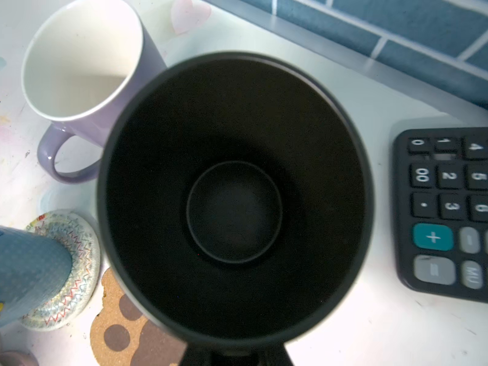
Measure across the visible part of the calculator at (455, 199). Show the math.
Real span ~ 11.9 cm
Endpoints: (455, 128), (455, 296)
Span in pixels = 296 - 128 = 168 px
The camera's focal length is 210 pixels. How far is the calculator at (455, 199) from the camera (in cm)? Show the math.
Depth = focal length * real span / span in pixels = 210 * 11.9 / 168 = 14.9 cm
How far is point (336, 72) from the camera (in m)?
0.204
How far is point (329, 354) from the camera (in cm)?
16.0
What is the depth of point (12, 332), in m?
0.201
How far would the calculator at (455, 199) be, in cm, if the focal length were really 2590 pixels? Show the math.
Depth = focal length * real span / span in pixels = 2590 * 11.9 / 168 = 183.5 cm
